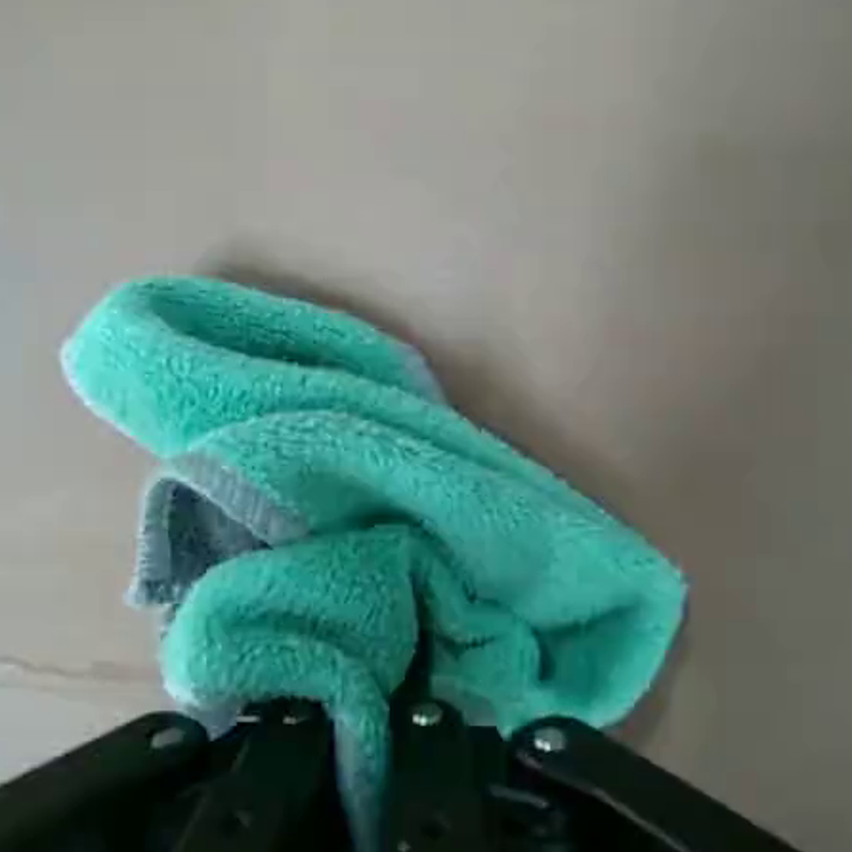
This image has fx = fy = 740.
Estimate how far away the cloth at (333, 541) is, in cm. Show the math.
True span ≈ 6.7 cm
Endpoints: (191, 708), (448, 407)
Apparent span = √((448 − 191)² + (708 − 407)²) = 396 px
Depth = focal length × true span / apparent span = 740 × 6.7 / 396 = 12.5 cm
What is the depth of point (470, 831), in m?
0.077
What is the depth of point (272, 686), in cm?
11.1
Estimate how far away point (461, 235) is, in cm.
15.5
